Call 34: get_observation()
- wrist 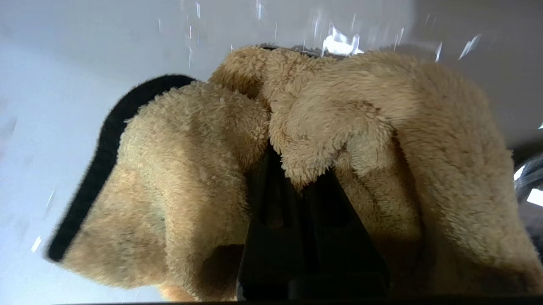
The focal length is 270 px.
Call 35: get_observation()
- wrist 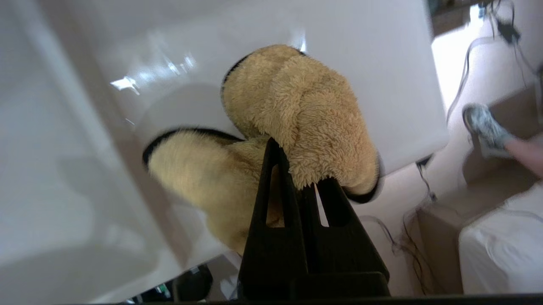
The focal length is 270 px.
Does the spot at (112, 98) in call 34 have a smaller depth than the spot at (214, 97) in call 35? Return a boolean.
True

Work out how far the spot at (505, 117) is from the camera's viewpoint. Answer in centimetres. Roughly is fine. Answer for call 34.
11 cm

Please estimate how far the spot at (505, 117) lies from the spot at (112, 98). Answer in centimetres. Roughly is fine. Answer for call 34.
18 cm

